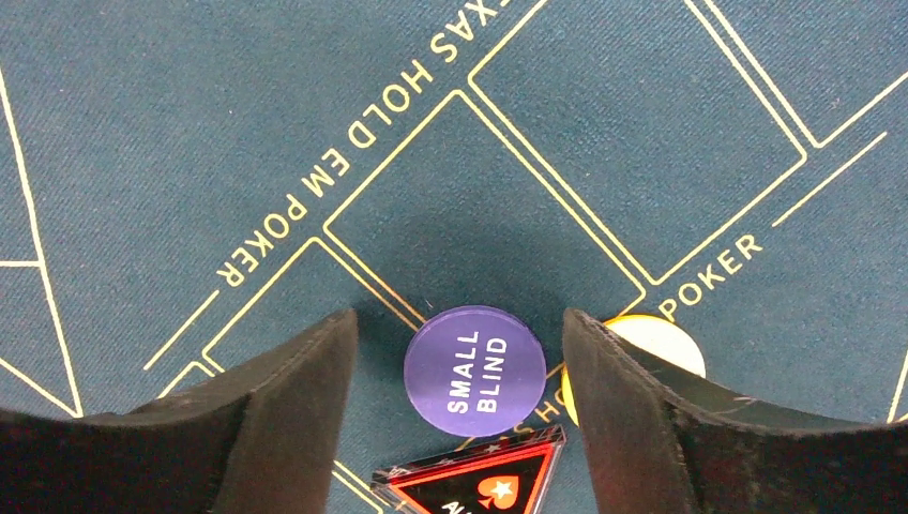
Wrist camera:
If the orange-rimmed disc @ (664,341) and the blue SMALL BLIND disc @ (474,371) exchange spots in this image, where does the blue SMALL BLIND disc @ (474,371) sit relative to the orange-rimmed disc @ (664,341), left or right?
right

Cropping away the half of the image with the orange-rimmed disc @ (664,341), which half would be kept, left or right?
left

